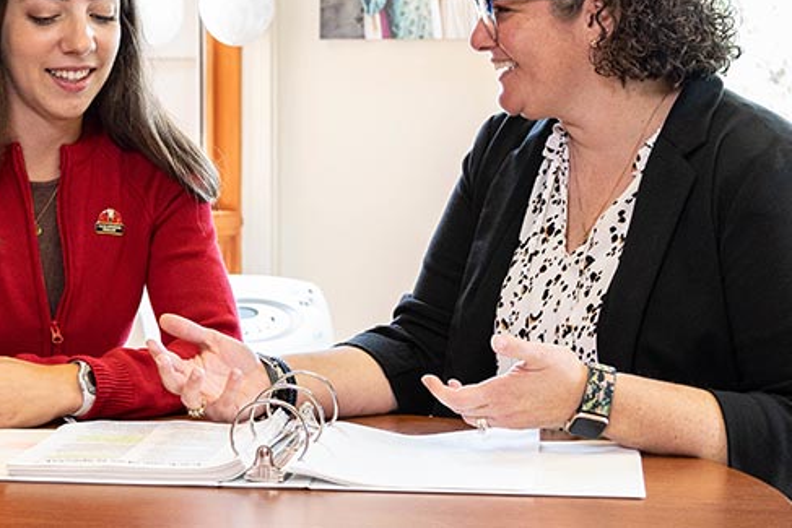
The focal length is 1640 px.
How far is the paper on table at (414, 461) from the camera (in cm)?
173.8
